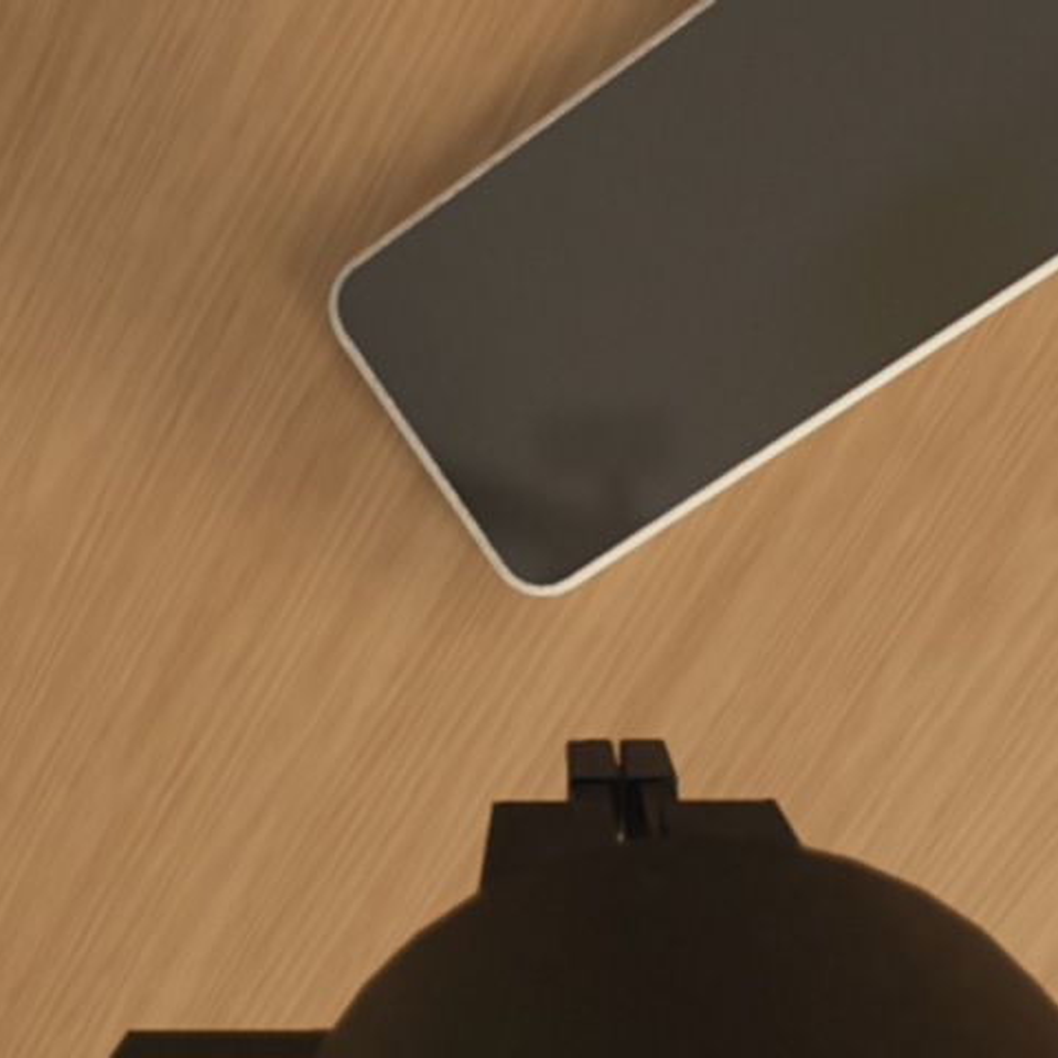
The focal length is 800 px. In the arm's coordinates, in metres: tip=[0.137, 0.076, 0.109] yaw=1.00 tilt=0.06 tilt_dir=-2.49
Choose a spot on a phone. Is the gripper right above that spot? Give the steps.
Phone: pixel (757, 243)
Going straight down, the gripper lands at: (613, 719)
Gap right in the image ≈ 0.027 m
Gap up in the image ≈ 0.095 m
Image right, in the arm's axes = (cos(yaw), sin(yaw)) = (cos(1.00), sin(1.00)) = (0.540, 0.841)
Image up, in the arm's axes = (-sin(yaw), cos(yaw)) = (-0.841, 0.540)
Move = gap right * image right + gap up * image up = 0.027 * (0.540, 0.841) + 0.095 * (-0.841, 0.540) = (-0.065, 0.074) m
Goal = tip + move = (0.137, 0.076) + (-0.065, 0.074) = (0.072, 0.150) m
Length of the move = sqrt((-0.065)^2 + 0.074^2) = 0.098 m
Lined up (within 0.02 m)? 0.098 >= 0.02, so no
